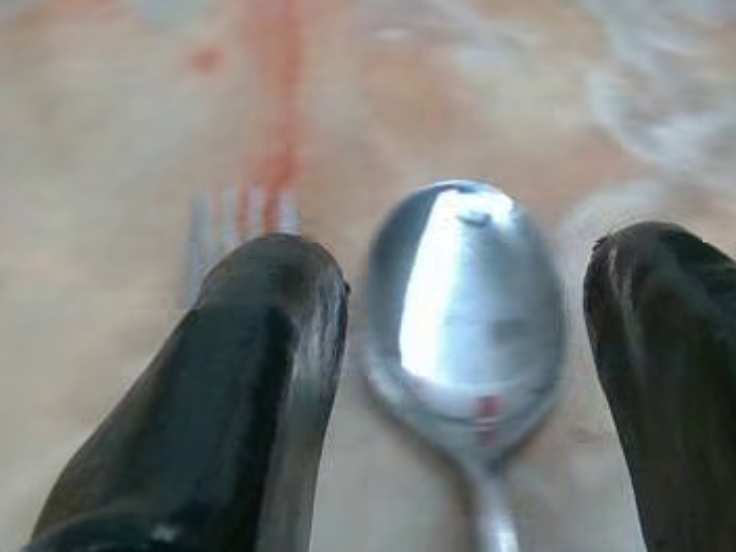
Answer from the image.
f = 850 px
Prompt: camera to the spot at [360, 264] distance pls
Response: 7.6 inches, roughly.

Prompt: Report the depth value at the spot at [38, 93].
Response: The depth is 10.0 inches.

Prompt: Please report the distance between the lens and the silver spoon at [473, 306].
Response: It's 6.1 inches away.

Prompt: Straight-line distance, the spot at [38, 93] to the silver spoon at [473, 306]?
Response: Estimated: 6.4 inches.

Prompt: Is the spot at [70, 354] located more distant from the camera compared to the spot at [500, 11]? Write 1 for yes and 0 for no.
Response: 0

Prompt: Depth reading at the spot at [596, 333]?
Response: It's roughly 4.4 inches from the lens.

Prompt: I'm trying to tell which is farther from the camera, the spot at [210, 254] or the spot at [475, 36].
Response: It's the spot at [475, 36].

